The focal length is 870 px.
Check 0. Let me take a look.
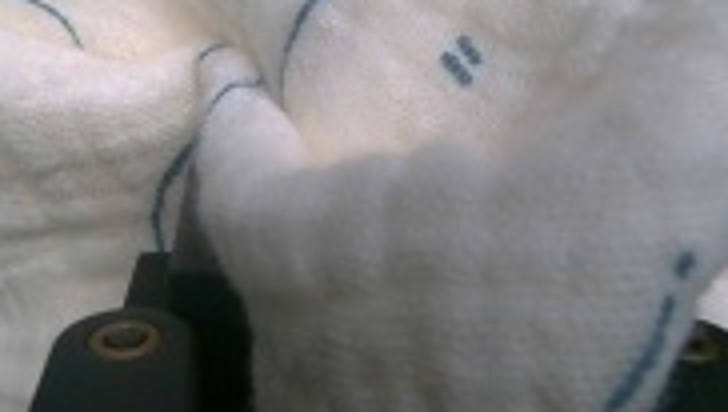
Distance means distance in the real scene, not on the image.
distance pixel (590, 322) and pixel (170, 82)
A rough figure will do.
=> 6 centimetres
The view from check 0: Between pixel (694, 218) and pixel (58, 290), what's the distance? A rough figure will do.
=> 8 centimetres
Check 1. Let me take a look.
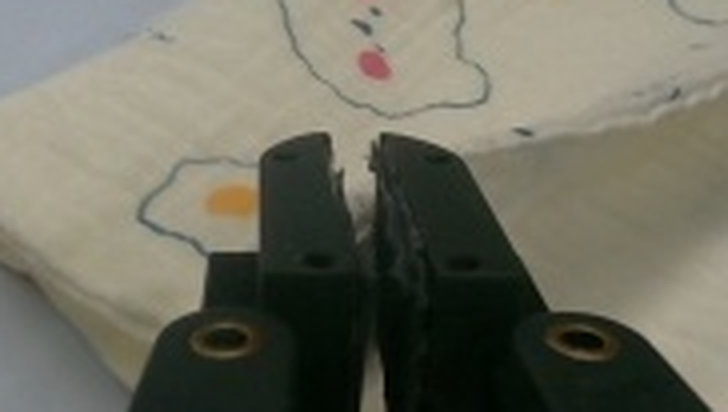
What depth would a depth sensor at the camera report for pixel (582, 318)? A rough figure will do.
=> 8 centimetres
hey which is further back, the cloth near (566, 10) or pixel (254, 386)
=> the cloth near (566, 10)
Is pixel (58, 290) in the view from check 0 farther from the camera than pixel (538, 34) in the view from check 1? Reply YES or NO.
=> NO
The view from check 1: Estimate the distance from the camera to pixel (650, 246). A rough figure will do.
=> 19 centimetres
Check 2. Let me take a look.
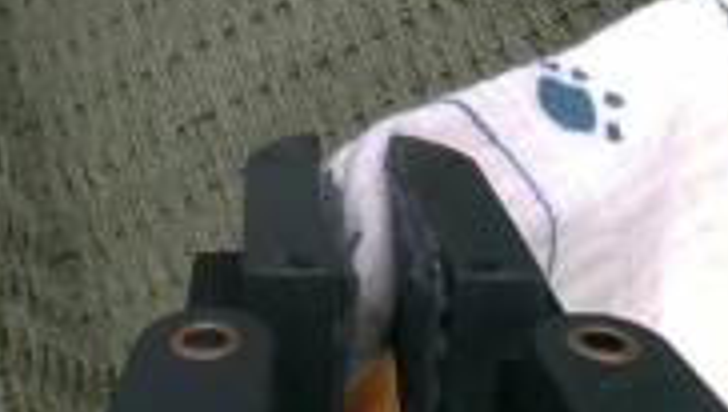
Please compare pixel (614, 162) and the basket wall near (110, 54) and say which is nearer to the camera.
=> pixel (614, 162)
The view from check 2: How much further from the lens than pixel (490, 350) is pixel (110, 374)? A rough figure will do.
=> 18 centimetres
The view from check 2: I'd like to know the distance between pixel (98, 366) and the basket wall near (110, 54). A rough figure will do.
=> 11 centimetres
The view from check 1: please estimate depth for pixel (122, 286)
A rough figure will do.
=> 15 centimetres
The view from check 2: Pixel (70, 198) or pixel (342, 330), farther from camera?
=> pixel (70, 198)
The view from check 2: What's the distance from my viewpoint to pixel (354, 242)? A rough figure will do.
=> 11 centimetres
